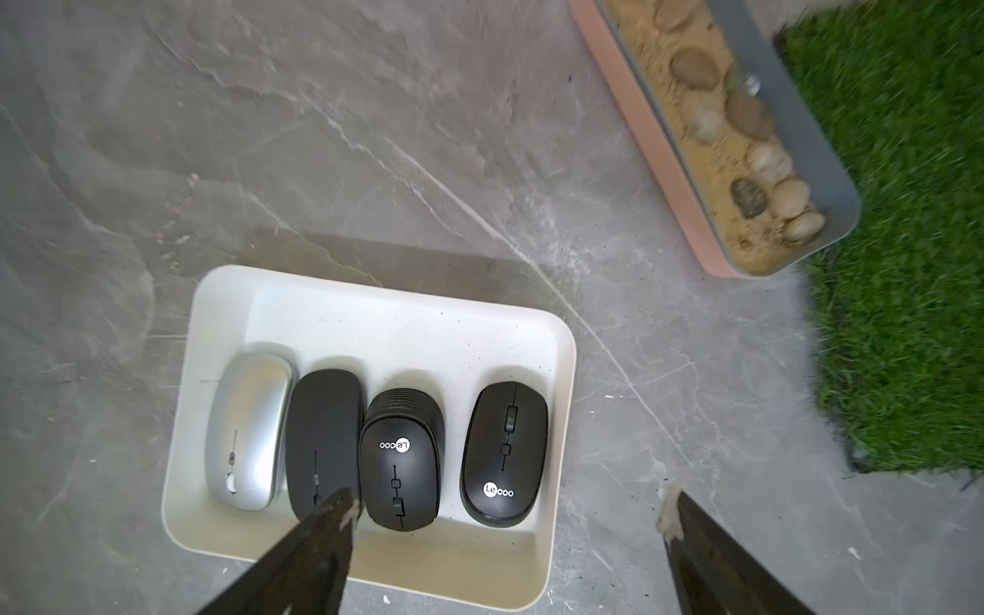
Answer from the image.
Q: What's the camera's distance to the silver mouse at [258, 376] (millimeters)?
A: 263 millimeters.
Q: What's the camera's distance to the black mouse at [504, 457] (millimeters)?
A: 241 millimeters.
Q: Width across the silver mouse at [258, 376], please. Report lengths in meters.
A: 0.053 meters.
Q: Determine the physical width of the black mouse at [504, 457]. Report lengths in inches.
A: 2.3 inches.
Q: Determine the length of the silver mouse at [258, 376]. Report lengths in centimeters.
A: 11.5 centimeters.
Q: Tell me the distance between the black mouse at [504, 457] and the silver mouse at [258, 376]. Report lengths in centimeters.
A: 19.5 centimeters.
